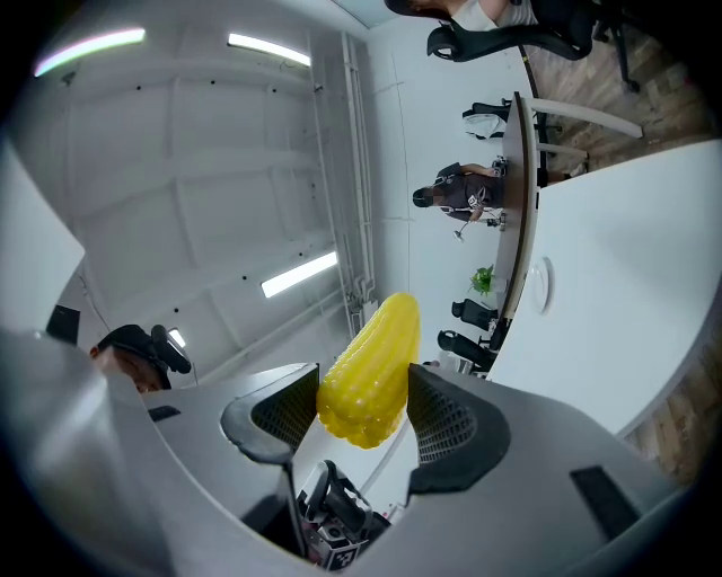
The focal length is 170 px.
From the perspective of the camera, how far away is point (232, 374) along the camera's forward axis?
2.243m

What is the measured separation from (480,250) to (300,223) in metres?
3.298

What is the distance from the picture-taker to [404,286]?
3.781m

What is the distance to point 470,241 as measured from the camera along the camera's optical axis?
2.548 meters

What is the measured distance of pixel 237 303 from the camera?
93.95 inches

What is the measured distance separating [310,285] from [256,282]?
1133mm

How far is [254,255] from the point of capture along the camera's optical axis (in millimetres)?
2543

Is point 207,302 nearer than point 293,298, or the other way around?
point 207,302

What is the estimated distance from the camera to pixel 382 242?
364.0cm

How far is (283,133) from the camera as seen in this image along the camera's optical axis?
2349mm

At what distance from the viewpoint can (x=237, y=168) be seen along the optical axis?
6.538ft

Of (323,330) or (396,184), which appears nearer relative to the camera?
(396,184)

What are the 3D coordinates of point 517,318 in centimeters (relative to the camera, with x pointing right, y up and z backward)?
(64.3, -14.0, -56.4)

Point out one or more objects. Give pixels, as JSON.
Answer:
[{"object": "cob", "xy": [371, 366]}]

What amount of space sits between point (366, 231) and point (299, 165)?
1.858m

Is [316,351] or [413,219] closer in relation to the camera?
[413,219]

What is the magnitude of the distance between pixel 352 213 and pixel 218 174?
2.590m

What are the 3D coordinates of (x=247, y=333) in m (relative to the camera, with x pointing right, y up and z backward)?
(-1.964, -0.825, -2.554)
